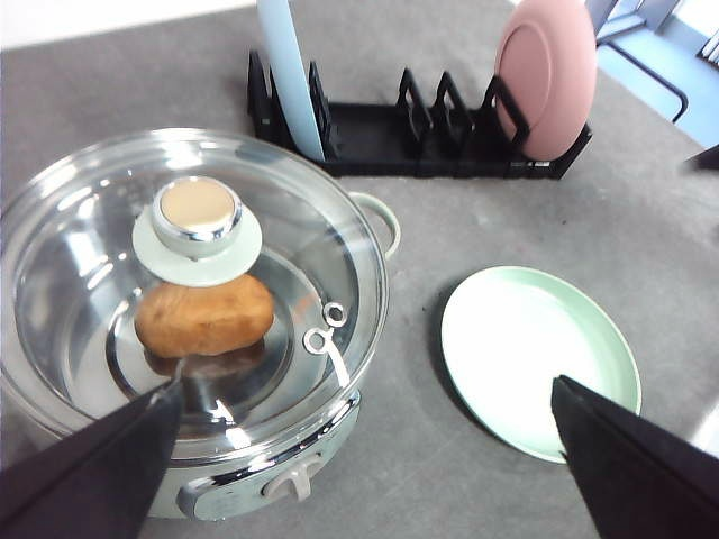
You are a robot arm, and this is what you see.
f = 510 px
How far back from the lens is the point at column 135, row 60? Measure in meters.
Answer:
approximately 0.640 meters
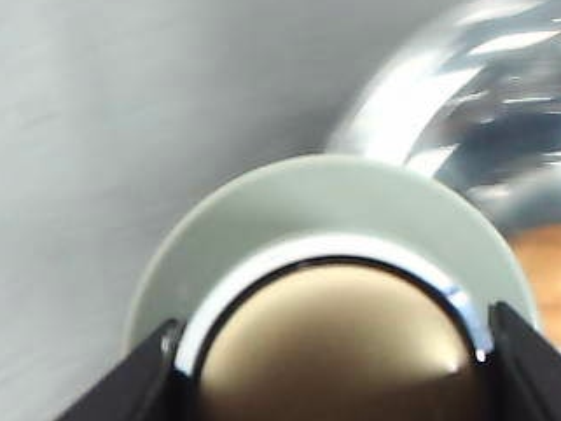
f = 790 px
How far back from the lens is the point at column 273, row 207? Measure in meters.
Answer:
approximately 0.123 meters
